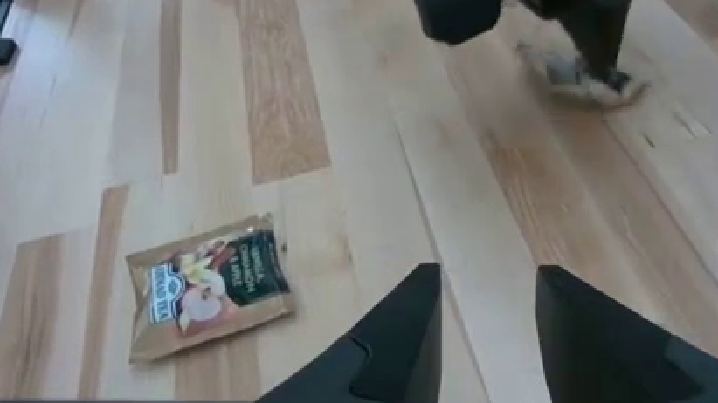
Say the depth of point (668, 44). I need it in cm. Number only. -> 35.8
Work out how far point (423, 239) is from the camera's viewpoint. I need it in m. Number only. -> 0.294
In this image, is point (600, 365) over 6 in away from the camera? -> No
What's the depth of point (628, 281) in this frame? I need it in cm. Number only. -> 25.9
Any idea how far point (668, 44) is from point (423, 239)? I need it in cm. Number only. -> 22.6
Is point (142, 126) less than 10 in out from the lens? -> No
